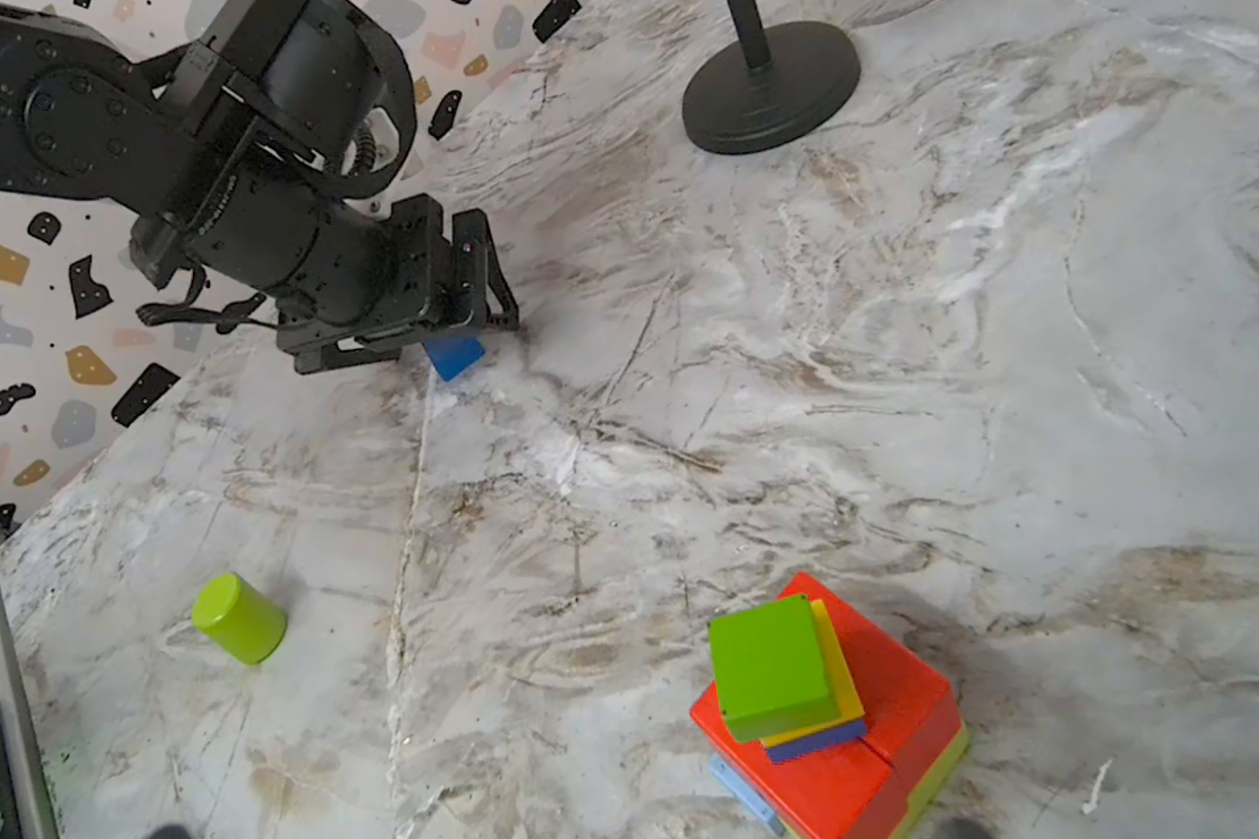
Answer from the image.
Question: Of two statements, 'the lime cylinder located at [237, 619] is left of the centre' and 'the lime cylinder located at [237, 619] is right of the centre', which is false, the second or the first?
Answer: The second.

Question: If I tell you to grab whichever is farther right in the image, which do you take, the green block located at [774, 685] or the lime cylinder located at [237, 619]?
Answer: The green block.

